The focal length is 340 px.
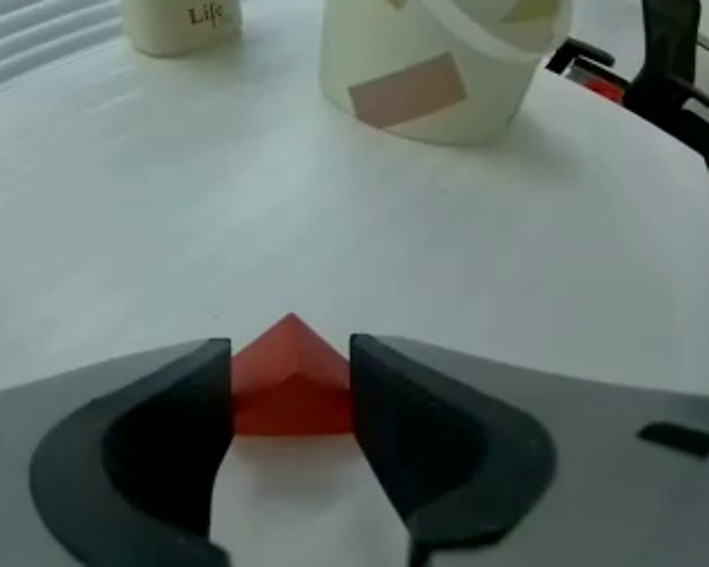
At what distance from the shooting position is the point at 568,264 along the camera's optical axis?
195 millimetres

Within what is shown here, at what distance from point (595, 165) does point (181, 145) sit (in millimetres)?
323

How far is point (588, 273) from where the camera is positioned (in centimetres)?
19.4

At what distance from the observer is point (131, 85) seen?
214 millimetres

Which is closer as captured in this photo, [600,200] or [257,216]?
[257,216]

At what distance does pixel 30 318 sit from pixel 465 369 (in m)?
0.174

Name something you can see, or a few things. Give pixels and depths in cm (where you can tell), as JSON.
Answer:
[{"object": "small flower pot", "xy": [184, 17], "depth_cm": 22.0}, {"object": "table", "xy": [138, 245], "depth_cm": 15.1}, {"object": "red block", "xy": [291, 369]}]

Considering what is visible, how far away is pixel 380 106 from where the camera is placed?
21.3cm

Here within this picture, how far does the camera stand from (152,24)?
215 mm

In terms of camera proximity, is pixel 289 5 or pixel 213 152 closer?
pixel 213 152

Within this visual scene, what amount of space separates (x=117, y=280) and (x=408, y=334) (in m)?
0.135

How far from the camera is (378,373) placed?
0.309ft

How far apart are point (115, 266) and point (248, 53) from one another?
24.4 cm

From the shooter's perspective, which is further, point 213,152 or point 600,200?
point 600,200

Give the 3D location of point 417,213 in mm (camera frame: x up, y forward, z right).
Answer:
(38, 195, 36)

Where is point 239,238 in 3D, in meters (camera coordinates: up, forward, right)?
(0.021, 0.165, -0.057)

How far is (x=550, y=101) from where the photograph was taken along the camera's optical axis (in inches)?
11.97

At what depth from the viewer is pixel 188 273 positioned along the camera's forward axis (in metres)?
0.151
